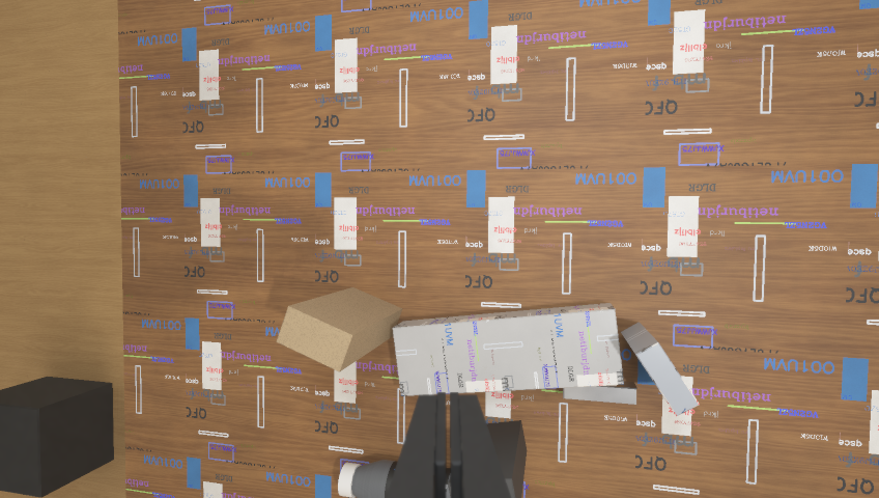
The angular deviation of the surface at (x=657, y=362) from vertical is 90°.
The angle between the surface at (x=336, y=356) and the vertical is 90°.
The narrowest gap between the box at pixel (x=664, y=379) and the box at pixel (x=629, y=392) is 0.6 inches.
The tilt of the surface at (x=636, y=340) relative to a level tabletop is 90°.
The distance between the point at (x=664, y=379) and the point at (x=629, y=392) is 2.8 inches.
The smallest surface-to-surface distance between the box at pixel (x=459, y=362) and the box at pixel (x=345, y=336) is 0.2 inches.
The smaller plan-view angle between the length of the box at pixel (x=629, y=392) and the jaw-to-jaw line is 1°.
